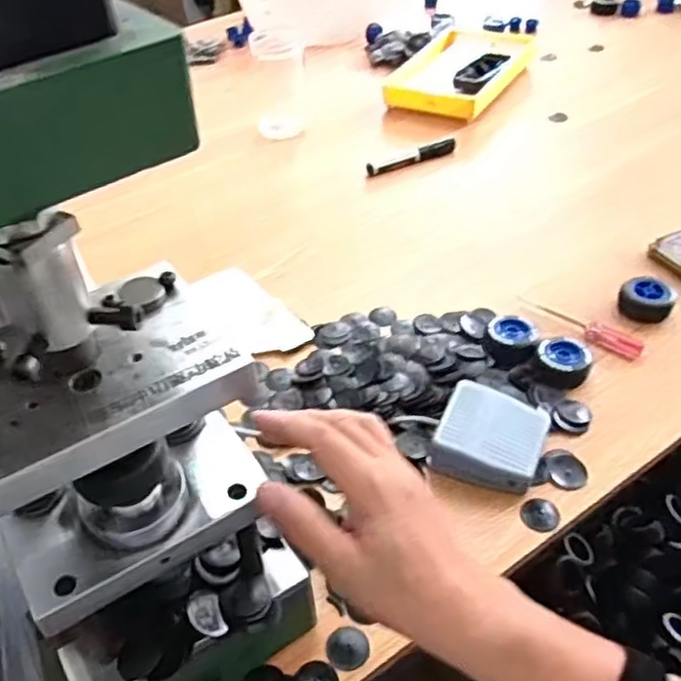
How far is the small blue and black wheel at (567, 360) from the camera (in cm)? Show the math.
Opposite edges: (533, 362), (593, 362)
Actual size parallel to the image plane ≈ 5.5 cm
Size in the image = 593 − 533 = 60 px
Focal length ≈ 700 px
Depth = focal length × actual size ÷ size in the image = 700 × 5.5 ÷ 60 = 64.2 cm
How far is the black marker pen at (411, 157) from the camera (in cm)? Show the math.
Opposite edges: (365, 171), (456, 143)
Actual size parallel to the image plane ≈ 13.2 cm
Size in the image = √((456 − 365)² + (171 − 143)²) = 95 px
Depth = focal length × actual size ÷ size in the image = 700 × 13.2 ÷ 95 = 97.3 cm
